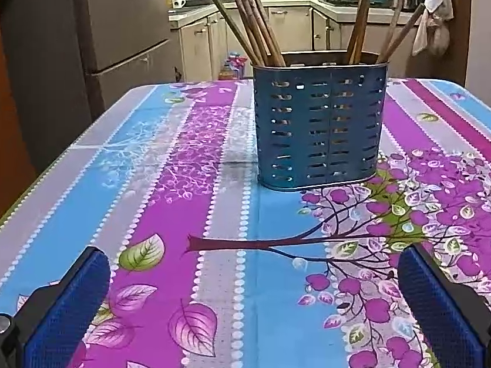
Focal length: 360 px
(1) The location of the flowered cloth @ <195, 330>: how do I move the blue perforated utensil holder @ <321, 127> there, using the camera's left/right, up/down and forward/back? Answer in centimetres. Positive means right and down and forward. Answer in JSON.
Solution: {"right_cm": -11.7, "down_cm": 15.7, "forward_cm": -13.8}
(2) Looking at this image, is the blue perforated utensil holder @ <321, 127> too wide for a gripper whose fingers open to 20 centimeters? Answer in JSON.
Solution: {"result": false}
